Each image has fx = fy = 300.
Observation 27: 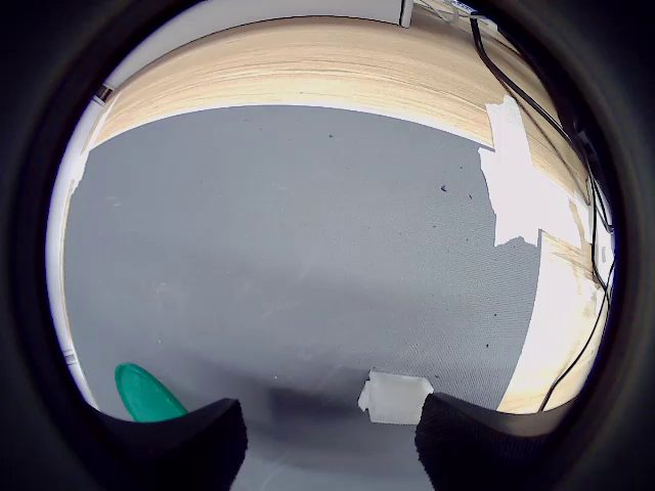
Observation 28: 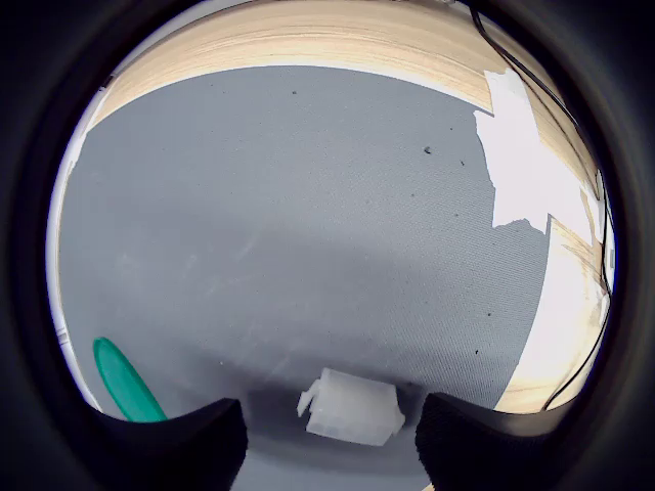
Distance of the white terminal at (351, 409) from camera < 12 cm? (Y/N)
Y.

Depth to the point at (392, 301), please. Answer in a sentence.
The depth at the point at (392, 301) is 8.2 cm.

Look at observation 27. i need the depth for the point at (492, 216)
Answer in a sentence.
The point at (492, 216) lies at roughly 10.1 cm from the camera.

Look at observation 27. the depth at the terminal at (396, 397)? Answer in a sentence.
The image puts the terminal at (396, 397) at a depth of 9.9 cm.

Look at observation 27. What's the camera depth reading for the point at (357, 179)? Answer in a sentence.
As far as I can tell, the point at (357, 179) is 10.6 cm from the camera.

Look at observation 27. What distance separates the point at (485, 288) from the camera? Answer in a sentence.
The depth of the point at (485, 288) is 9.9 cm.

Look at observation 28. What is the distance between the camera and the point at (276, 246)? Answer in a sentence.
The z-distance from the camera to the point at (276, 246) is 8.5 cm.

